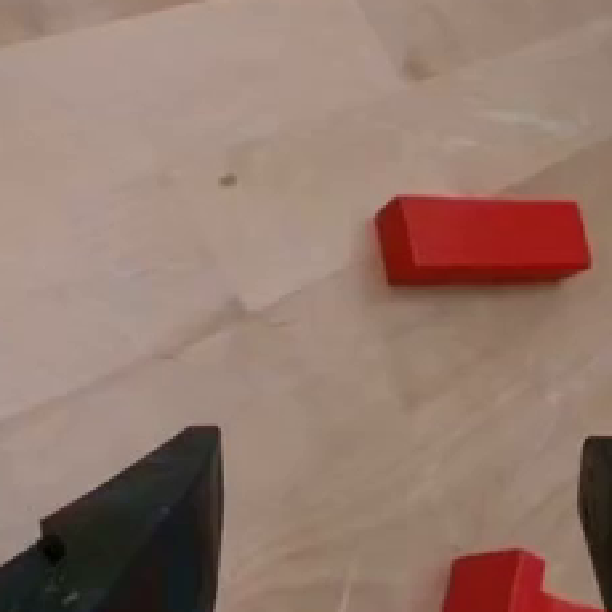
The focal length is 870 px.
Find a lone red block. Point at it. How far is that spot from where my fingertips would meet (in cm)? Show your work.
Where the fingertips would meet: pixel (408, 481), depth ~ 11.0 cm
Lone red block: pixel (482, 240), depth ~ 27.5 cm
Ahead = object depth - fingertip depth = 27.5 - 11.0 = 16.5 cm
Right of the fingertips ~ 3.9 cm
Down from the fingertips ~ -4.8 cm
Total distance = sqrt(ahead**2 + right**2 + down**2) = sqrt(16.5**2 + 3.9**2 + (-4.8)**2) = 17.6 cm
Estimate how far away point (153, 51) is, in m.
0.256
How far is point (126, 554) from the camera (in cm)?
7.2
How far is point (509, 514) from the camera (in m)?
0.267
